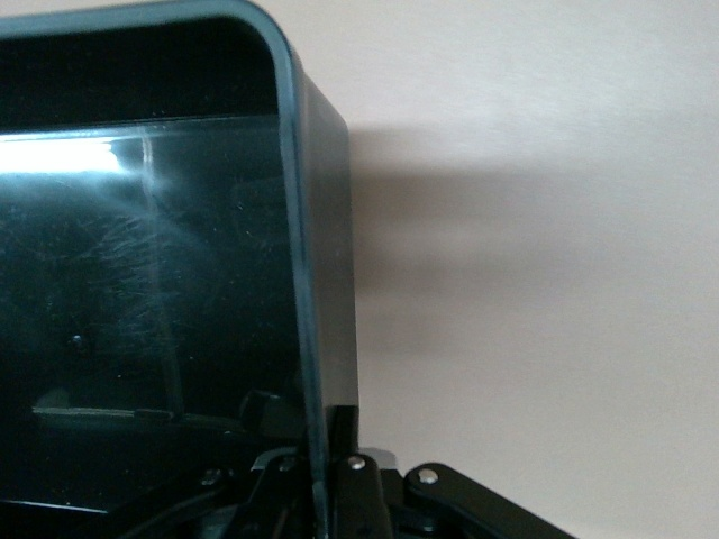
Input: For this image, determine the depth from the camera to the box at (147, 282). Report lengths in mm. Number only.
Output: 243
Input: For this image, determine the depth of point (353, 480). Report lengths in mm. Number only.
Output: 110
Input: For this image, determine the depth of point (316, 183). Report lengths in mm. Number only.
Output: 113
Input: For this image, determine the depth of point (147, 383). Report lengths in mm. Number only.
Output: 259
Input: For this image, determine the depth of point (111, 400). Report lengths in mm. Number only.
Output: 265
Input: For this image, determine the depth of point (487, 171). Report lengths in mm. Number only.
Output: 244
